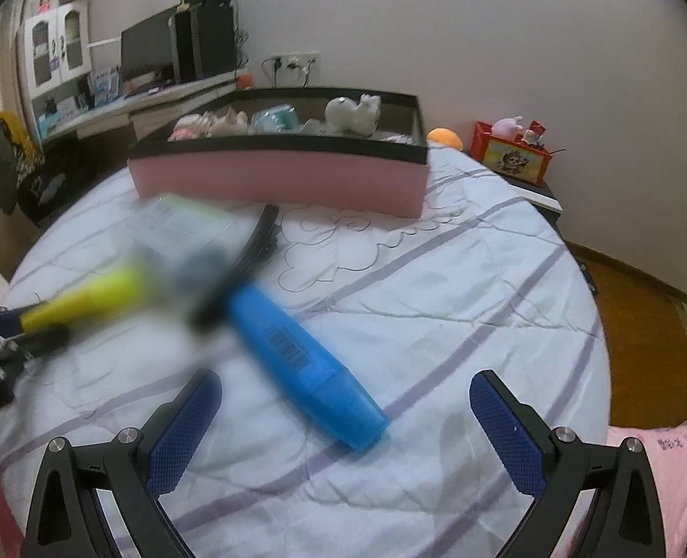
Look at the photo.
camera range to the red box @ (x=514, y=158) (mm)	981
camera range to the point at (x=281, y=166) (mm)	209
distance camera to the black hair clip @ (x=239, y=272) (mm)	155
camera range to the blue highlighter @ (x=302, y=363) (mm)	117
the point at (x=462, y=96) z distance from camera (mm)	1047
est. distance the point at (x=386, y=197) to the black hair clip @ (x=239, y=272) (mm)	120
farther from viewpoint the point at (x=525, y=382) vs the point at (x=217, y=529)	point at (x=525, y=382)
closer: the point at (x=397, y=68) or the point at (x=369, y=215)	point at (x=369, y=215)
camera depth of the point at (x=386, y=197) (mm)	213
